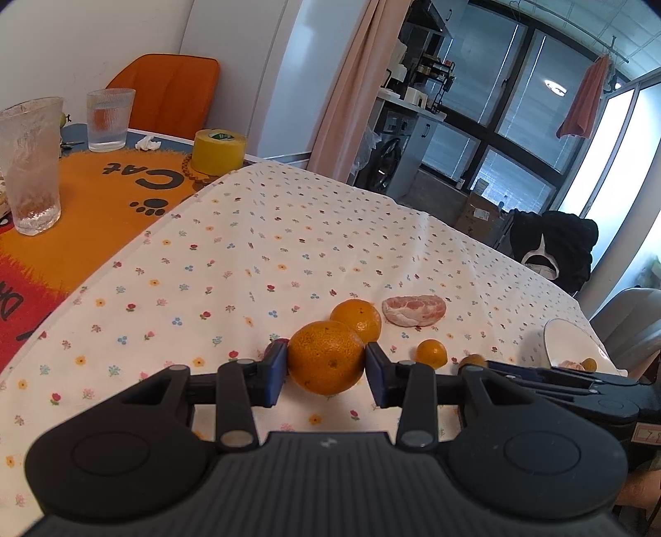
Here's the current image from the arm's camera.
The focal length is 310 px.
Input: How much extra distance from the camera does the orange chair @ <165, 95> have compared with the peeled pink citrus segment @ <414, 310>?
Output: around 525 millimetres
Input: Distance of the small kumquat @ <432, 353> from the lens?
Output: around 228 millimetres
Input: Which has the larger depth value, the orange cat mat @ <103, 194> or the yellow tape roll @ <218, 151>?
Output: the yellow tape roll
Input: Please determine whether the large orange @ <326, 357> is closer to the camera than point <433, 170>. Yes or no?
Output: yes
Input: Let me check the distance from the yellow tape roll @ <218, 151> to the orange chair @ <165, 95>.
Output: around 706 millimetres
